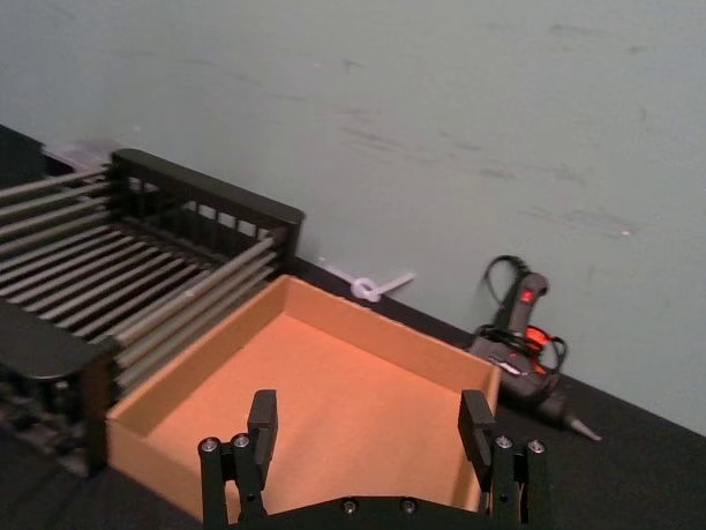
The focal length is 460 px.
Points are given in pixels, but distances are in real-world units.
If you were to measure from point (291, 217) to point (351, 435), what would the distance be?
0.192m

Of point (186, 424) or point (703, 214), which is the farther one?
point (703, 214)

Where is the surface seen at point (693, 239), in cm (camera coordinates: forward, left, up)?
(35.4, -26.8, 2.0)

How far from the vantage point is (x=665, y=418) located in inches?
16.26

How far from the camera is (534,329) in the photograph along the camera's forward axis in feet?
1.290

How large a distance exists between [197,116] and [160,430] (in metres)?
0.371

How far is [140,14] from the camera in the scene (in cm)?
51.3

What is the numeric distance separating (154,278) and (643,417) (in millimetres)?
468

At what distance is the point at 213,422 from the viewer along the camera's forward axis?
308 mm

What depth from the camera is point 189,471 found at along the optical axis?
23.6 centimetres

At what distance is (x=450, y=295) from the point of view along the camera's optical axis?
466mm

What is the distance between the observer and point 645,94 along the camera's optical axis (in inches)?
13.21

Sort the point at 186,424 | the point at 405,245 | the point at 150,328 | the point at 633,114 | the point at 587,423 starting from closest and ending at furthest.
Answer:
the point at 150,328, the point at 186,424, the point at 633,114, the point at 587,423, the point at 405,245

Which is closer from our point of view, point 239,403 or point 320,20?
point 239,403

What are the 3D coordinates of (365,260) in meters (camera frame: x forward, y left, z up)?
(0.498, -0.013, 0.005)

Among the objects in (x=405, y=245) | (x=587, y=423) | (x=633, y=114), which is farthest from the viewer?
(x=405, y=245)

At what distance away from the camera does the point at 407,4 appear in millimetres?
387

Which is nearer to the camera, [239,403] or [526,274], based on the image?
[239,403]

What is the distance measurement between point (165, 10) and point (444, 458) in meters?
0.528

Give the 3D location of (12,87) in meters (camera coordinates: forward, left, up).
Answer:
(0.661, 0.499, 0.260)

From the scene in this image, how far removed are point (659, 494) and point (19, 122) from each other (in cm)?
90.2

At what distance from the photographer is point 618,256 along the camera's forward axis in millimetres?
382

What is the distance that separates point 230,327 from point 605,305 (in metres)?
0.323
